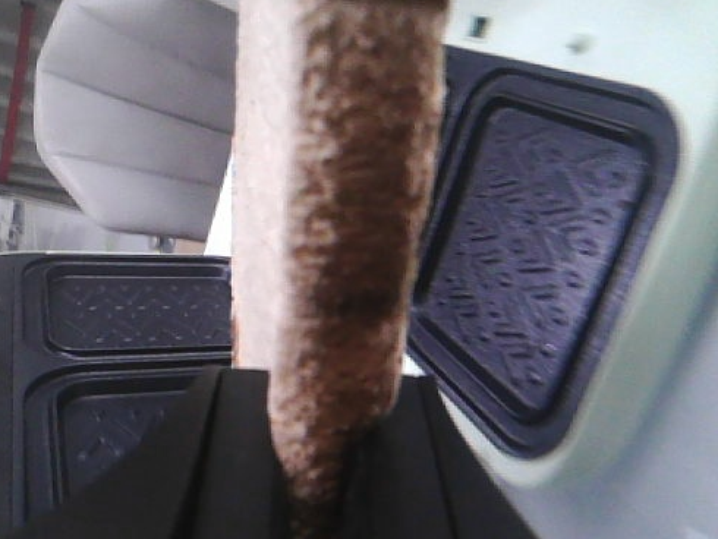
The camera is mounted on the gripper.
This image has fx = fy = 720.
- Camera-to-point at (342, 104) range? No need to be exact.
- Approximately 3 inches.
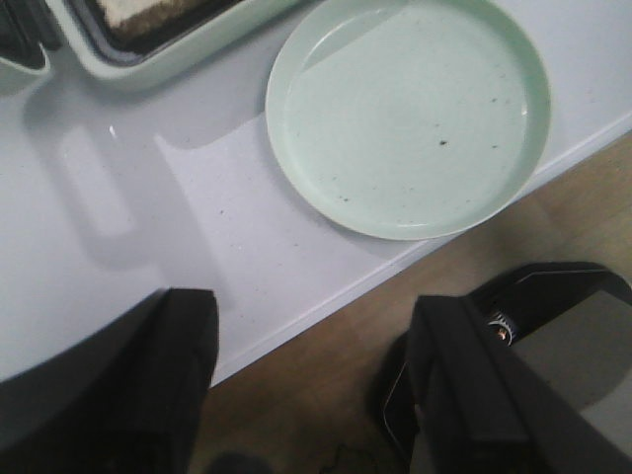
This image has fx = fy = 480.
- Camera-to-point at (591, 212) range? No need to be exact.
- Approximately 41 inches.
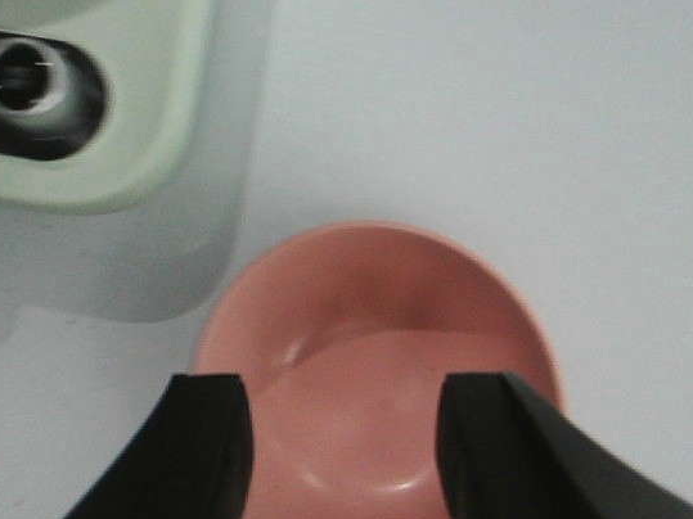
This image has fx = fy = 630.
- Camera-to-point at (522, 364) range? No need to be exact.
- Approximately 10 inches.
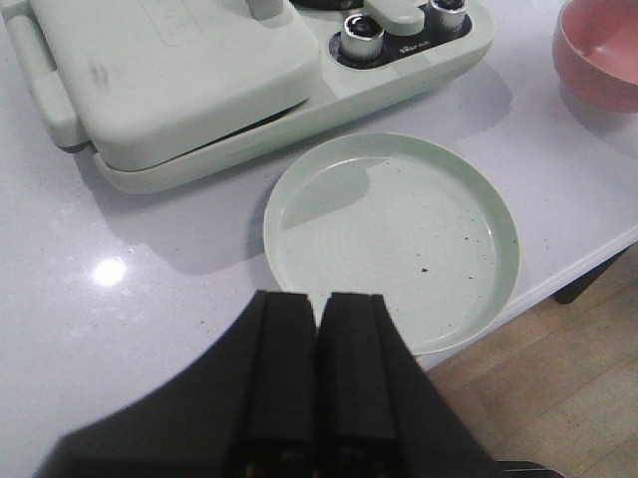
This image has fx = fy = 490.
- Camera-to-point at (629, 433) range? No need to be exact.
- Approximately 41 inches.
